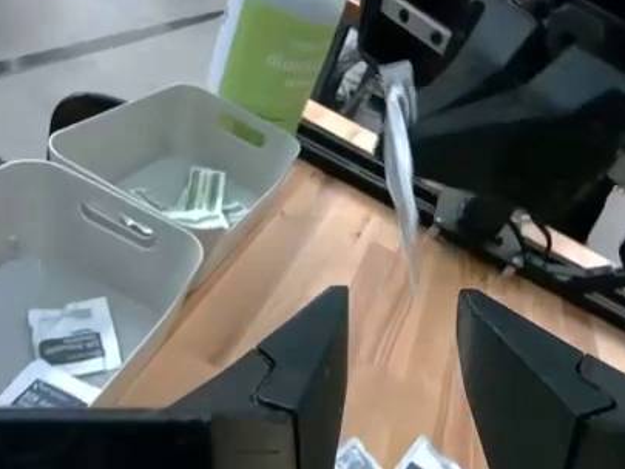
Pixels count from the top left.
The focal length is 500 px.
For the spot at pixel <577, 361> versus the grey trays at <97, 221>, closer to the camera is the spot at pixel <577, 361>.
